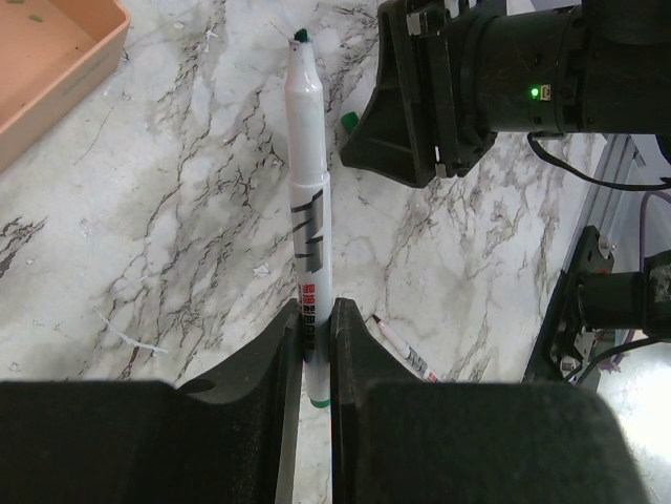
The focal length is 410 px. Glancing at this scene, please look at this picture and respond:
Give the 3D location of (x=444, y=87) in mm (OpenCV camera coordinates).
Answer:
(52, -85, 205)

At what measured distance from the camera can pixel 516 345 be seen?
0.40 metres

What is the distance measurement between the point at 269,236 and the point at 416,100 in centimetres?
12.0

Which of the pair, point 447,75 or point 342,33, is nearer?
point 447,75

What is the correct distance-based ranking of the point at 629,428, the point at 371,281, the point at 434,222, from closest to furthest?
the point at 371,281, the point at 434,222, the point at 629,428

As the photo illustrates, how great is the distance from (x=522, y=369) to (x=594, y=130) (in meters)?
0.28

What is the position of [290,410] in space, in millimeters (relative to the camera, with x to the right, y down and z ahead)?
(-12, 37, 99)

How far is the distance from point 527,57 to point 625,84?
42mm

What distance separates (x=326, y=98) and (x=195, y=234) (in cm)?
14.4

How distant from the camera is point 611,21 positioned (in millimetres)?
146

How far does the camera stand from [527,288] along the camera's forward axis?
427mm

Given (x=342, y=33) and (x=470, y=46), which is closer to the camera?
(x=470, y=46)

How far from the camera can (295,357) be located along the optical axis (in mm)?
106

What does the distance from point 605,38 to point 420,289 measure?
0.703 ft

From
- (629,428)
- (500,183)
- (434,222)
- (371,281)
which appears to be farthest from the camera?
(629,428)

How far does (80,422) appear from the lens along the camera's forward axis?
3.3 centimetres

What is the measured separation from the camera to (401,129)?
0.828ft

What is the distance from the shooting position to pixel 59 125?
0.20 m

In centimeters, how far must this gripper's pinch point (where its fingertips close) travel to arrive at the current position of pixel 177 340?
11.5

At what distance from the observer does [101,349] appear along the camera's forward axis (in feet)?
0.67

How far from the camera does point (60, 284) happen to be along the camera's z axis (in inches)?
7.78

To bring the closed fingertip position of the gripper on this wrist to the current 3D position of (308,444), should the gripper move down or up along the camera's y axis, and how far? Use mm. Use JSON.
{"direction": "down", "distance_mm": 102}

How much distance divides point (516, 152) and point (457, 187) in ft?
0.38

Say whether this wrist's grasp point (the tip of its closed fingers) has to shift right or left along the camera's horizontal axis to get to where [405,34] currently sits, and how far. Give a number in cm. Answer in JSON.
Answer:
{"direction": "right", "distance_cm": 3.9}

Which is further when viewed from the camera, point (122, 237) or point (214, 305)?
point (214, 305)

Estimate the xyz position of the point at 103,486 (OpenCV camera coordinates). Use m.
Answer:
(-0.017, 0.017, 0.030)

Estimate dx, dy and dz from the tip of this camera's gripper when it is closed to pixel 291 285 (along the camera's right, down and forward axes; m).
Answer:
(-0.024, 0.000, 0.121)
